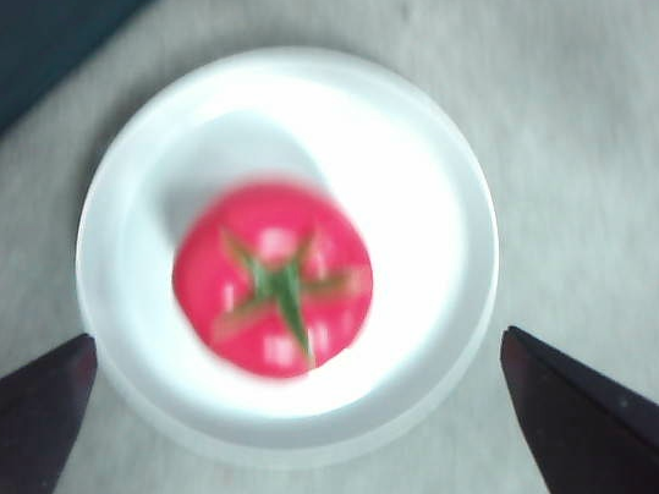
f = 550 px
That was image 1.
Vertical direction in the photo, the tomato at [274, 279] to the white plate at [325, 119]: up.
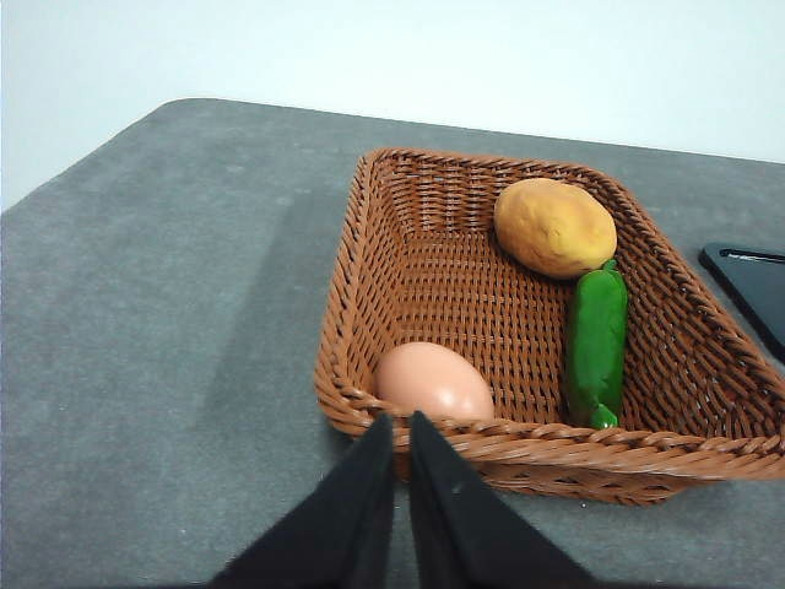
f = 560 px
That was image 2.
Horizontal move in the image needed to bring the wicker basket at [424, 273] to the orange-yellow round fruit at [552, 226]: right.
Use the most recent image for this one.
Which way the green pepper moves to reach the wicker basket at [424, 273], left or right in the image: left.
